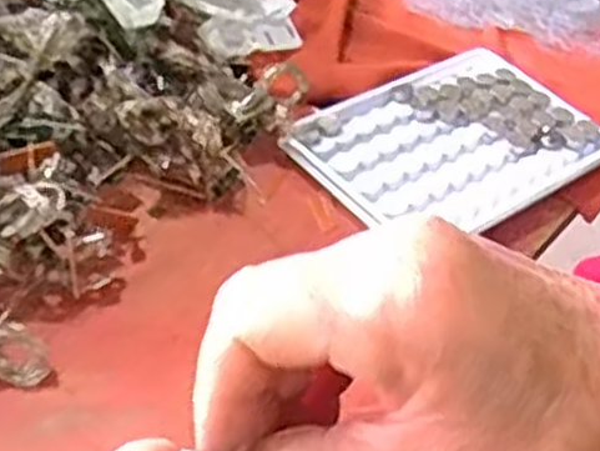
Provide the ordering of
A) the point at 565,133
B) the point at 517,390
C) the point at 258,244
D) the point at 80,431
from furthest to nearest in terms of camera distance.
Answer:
the point at 565,133 > the point at 258,244 > the point at 80,431 > the point at 517,390

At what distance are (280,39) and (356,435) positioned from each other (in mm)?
277

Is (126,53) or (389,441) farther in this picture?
(126,53)

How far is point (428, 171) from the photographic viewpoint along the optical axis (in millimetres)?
417

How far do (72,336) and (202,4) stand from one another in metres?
0.18

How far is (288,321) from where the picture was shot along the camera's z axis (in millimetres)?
230

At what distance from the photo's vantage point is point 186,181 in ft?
1.33

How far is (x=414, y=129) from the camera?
1.429 ft

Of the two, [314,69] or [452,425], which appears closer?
[452,425]

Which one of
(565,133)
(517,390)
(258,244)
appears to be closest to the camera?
(517,390)

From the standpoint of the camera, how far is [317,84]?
46.9 cm

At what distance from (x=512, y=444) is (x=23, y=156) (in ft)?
0.70

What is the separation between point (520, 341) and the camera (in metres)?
0.23

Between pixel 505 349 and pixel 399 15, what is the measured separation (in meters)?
0.33

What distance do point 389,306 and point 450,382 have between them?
0.02 m

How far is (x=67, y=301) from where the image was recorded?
367 mm

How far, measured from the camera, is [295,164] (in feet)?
1.40

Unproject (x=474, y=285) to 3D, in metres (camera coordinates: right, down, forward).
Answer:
(0.043, 0.015, 0.234)

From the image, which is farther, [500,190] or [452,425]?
[500,190]

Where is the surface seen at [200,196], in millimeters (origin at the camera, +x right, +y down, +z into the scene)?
(-40, -12, 405)

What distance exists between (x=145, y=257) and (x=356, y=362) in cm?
17.0

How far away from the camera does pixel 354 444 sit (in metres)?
0.25

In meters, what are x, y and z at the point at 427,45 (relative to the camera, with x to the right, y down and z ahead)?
(0.066, -0.094, 0.498)
